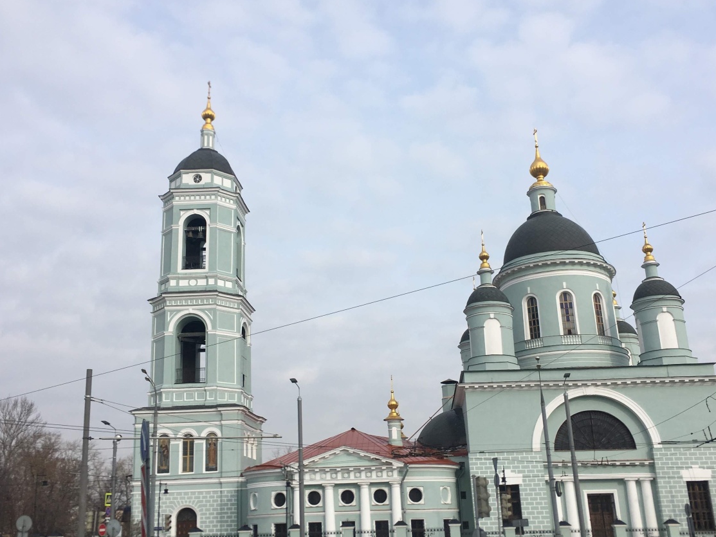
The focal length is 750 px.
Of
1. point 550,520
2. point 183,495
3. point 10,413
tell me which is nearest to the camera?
point 550,520

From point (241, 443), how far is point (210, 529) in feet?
15.4

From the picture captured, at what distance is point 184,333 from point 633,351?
106 feet

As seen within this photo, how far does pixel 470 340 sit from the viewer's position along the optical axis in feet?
130

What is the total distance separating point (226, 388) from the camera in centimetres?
4120

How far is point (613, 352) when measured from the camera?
39.3 meters

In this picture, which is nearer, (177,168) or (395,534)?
(395,534)

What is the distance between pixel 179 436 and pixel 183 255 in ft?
33.6

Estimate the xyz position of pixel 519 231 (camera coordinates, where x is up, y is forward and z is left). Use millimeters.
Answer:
(2138, 43697, -9464)

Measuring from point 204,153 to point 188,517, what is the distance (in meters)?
21.3

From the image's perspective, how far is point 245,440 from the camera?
41.9 meters

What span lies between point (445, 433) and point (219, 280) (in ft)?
51.7

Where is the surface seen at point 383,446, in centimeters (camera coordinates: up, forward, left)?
(-999, 4175, -145)

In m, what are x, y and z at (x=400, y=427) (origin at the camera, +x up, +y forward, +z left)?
(-9.68, 45.19, -2.58)

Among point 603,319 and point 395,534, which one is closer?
point 395,534

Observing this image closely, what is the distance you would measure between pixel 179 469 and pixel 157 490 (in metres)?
1.51

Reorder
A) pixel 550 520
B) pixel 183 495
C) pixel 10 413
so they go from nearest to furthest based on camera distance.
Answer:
pixel 550 520 → pixel 183 495 → pixel 10 413

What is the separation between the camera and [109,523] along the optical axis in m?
23.3

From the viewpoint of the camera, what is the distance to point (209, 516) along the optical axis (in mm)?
39367

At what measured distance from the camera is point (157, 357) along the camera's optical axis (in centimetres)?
4207

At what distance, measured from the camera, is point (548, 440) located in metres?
29.1

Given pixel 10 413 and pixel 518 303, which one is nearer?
pixel 518 303

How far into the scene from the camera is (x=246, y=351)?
1763 inches
